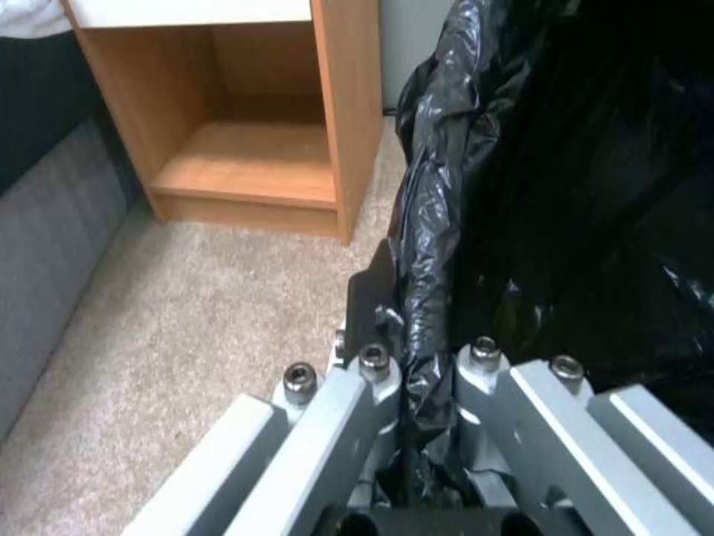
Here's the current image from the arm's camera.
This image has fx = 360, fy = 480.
Input: How much distance separates the camera from pixel (x=389, y=24)? (in millimeters) A rough figure will do. Leave out the unit.
Output: 776
Input: How far off is pixel (x=202, y=185) from whoever took this picture? (in millimeters) A rough figure will do. Leave out the unit.
Output: 660
Input: If you measured from the camera, would pixel (x=114, y=229) or pixel (x=151, y=396) be closer?
Output: pixel (x=151, y=396)
Input: Quick sanity check: pixel (x=182, y=370) more than 300 mm out from the camera? Yes or no?
Output: Yes.
Input: what is distance of pixel (x=125, y=91) to the camera
(in millimeters) A rough figure will do. Leave out the unit.
Output: 606
Input: If I'm looking through this camera, how far away is pixel (x=285, y=316)? (in millimeters) A rough figure will do. Leave out the unit.
Output: 540
